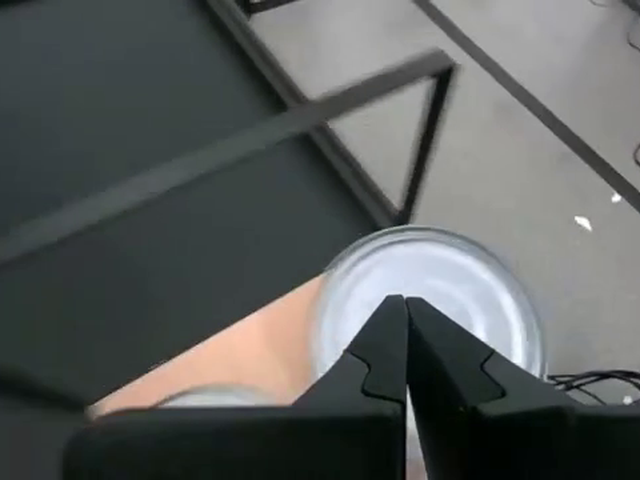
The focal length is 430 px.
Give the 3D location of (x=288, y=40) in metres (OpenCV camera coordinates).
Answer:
(-0.117, -0.768, 1.681)

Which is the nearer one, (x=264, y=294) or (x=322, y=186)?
(x=264, y=294)

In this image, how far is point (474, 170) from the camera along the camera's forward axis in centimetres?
140.8

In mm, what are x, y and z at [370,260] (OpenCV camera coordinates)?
(19, 8, 161)

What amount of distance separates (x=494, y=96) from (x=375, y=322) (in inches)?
67.82

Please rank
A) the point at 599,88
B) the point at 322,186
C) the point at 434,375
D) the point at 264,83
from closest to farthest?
the point at 434,375 → the point at 322,186 → the point at 264,83 → the point at 599,88

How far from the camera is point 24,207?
341mm

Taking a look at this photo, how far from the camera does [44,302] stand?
306 mm

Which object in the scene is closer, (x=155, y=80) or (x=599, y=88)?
(x=155, y=80)

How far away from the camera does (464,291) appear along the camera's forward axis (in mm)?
151

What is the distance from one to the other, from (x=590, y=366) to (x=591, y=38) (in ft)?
4.746

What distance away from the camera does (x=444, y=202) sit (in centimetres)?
134.6

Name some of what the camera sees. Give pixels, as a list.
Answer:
- plain silvery-topped round tin (431, 300)

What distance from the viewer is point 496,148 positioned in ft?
4.772

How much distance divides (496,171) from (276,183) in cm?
124.3

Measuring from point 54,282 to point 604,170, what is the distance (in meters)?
1.629

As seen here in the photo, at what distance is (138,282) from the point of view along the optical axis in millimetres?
312

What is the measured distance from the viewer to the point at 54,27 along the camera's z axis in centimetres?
43.6
